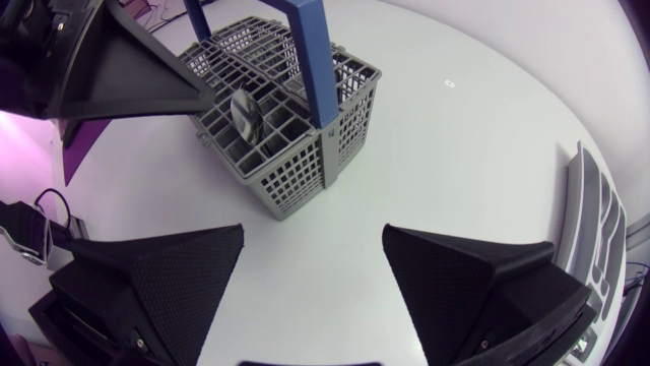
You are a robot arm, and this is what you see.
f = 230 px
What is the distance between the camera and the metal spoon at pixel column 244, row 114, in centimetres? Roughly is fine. about 14 centimetres
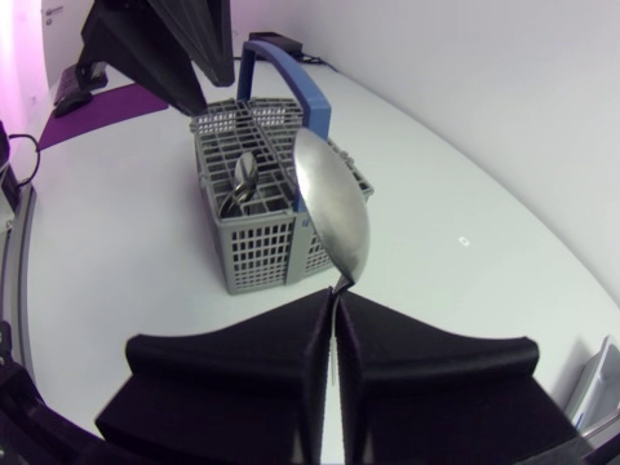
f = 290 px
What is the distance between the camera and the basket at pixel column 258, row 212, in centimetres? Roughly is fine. about 24 centimetres
